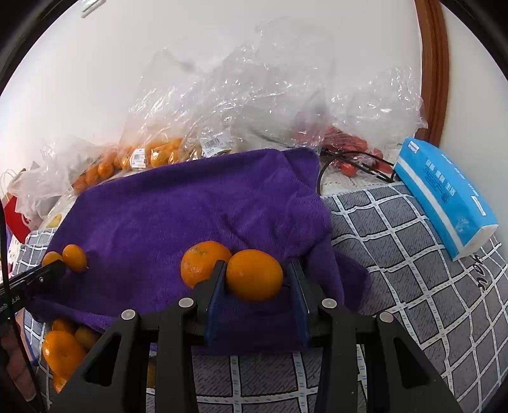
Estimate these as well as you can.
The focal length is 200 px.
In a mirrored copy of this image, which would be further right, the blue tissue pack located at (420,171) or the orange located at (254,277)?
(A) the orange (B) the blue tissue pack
A
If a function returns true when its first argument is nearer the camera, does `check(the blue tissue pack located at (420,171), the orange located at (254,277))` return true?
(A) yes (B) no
B
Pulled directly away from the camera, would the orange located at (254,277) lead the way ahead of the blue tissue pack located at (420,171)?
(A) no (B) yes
A
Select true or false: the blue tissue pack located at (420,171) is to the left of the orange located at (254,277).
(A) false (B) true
A
